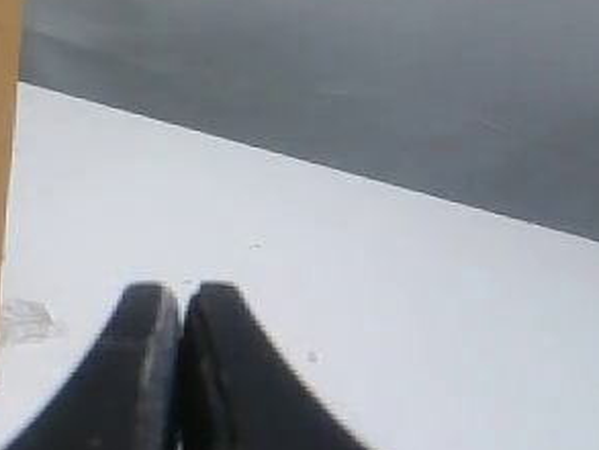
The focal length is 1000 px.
**Is the spot at pixel [467, 311] located more distant from the camera compared to the spot at pixel [430, 27]? Answer yes or no.**
no

**what is distance of the spot at pixel [591, 48] to the camera
[cm] Leave out the unit.**
78

**Hey, which is nearer the camera, the spot at pixel [452, 397] or the spot at pixel [9, 107]?**
spot at pixel [9, 107]

**How far off is the spot at pixel [467, 311] from the spot at pixel [125, 58]? [cm] Leave out the unit.**
44

**How far into the scene is the spot at pixel [258, 117], counting from the camera? [cm] Leave out the unit.**
88

**What is the distance between the camera and the spot at pixel [125, 58]? [cm] Leave out the unit.**
90

**What distance is there between the spot at pixel [430, 27] and the spot at pixel [452, 397]? [cm] Leave out the unit.**
37

